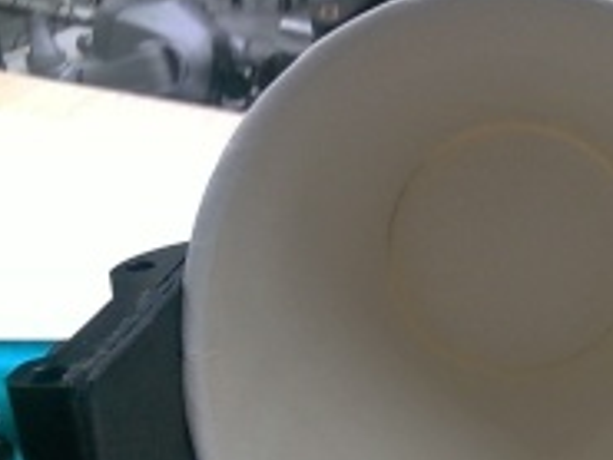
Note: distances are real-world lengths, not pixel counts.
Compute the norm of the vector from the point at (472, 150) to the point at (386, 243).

20 mm

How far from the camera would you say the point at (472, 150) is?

106 mm

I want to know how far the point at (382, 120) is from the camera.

95 mm

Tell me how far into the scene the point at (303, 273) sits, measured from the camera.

99 mm

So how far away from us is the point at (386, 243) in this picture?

113 mm

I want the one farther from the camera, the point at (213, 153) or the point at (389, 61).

the point at (213, 153)

